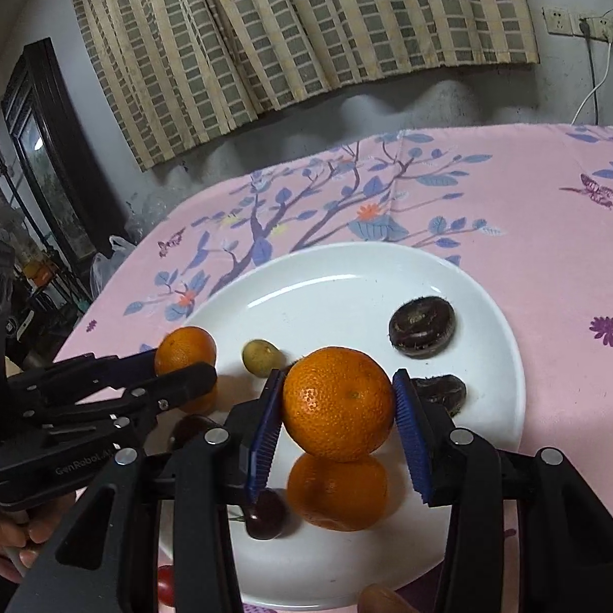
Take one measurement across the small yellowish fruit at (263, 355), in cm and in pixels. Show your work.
True size ~ 2.6 cm
Opposite edges: (248, 371), (274, 345)
Size in pixels = sqrt((274 - 248)**2 + (371 - 345)**2) = 37 px
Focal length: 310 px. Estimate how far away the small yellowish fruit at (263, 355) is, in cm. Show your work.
Depth = focal length * true size / size in pixels = 310 * 2.6 / 37 = 21.8 cm
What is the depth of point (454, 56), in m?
0.525
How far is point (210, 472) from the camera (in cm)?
6.1
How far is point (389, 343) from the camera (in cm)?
20.3
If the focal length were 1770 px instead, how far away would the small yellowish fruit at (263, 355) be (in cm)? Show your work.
Depth = focal length * true size / size in pixels = 1770 * 2.6 / 37 = 124.4 cm
